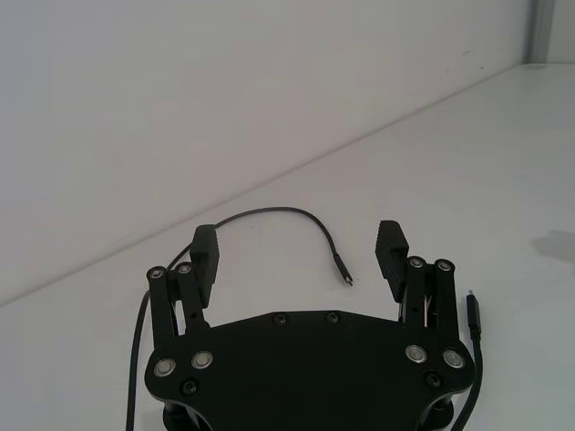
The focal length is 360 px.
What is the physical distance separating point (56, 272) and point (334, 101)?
474 mm

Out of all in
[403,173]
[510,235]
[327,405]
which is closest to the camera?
[327,405]

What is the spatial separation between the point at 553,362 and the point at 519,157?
367mm

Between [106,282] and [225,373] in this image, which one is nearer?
[225,373]

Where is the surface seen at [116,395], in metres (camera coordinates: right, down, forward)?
(-0.156, 0.164, 0.323)

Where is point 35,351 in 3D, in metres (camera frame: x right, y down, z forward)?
(-0.273, 0.147, 0.384)

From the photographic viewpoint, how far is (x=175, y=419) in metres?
0.099

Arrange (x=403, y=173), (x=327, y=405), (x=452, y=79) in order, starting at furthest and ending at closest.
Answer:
(x=452, y=79) > (x=403, y=173) > (x=327, y=405)

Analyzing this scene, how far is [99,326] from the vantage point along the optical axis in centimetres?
40.2

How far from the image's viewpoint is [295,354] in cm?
10.3

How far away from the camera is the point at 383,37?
0.615 meters

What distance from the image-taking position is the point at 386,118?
0.691 metres

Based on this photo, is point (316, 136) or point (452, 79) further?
point (452, 79)

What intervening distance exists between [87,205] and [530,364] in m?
0.458

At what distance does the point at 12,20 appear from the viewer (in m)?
0.325

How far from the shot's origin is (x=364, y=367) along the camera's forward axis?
9.9 centimetres

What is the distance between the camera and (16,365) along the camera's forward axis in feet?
1.221

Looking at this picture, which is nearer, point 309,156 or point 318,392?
point 318,392

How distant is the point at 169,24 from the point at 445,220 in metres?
0.394

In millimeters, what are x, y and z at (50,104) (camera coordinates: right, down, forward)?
(-243, -114, 363)

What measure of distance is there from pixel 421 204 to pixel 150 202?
13.89 inches

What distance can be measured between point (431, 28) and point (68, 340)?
0.766 m

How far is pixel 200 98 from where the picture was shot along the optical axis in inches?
17.97
